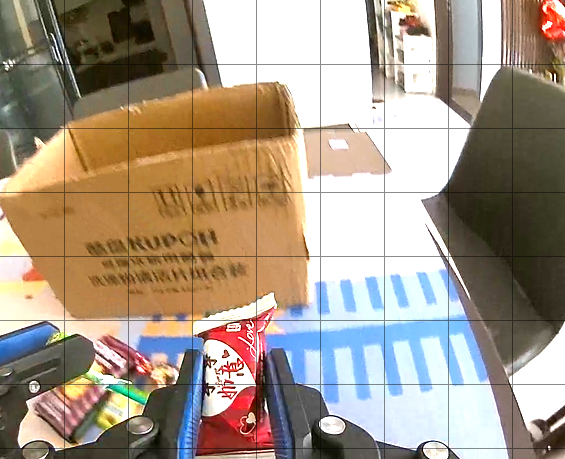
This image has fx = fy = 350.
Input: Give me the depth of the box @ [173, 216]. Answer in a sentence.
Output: The photo places the box @ [173, 216] at a depth of 0.217 metres.
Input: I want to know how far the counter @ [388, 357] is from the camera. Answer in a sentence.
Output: In this image, the depth of the counter @ [388, 357] is roughly 0.240 metres.
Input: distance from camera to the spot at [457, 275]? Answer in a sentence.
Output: The depth of the spot at [457, 275] is 0.295 metres.
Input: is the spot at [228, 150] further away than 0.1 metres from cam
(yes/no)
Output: Yes
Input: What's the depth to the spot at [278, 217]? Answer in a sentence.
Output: The spot at [278, 217] sits 0.222 metres from the camera.
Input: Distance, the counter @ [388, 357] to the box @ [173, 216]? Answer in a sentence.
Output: The box @ [173, 216] lies at a distance from the counter @ [388, 357] of about 0.184 metres.
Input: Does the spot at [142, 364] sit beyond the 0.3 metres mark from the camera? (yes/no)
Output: No
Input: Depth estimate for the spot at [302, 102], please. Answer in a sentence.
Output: The photo places the spot at [302, 102] at a depth of 1.368 metres.
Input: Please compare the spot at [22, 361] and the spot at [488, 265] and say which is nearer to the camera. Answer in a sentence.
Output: Of the two, the spot at [22, 361] and the spot at [488, 265], the one nearest the camera is the spot at [22, 361].
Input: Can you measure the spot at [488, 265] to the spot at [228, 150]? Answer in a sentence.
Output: The vector from the spot at [488, 265] to the spot at [228, 150] has a length of 0.622 metres.
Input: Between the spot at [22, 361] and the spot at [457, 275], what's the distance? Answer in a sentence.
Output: In the real scene, the spot at [22, 361] and the spot at [457, 275] are separated by 0.327 metres, point to point.
